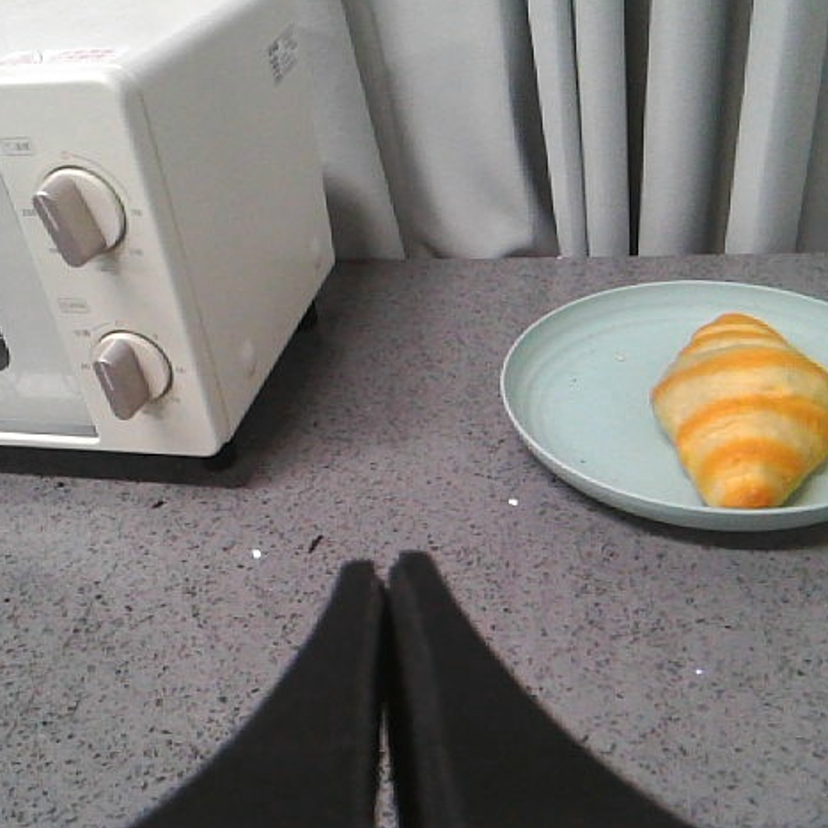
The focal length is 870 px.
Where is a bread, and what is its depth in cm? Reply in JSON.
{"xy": [752, 414], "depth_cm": 36.9}
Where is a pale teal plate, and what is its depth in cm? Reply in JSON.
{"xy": [584, 367], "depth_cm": 47.9}
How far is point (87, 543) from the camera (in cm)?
40.9
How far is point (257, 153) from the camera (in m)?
0.429
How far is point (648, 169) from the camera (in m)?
0.573
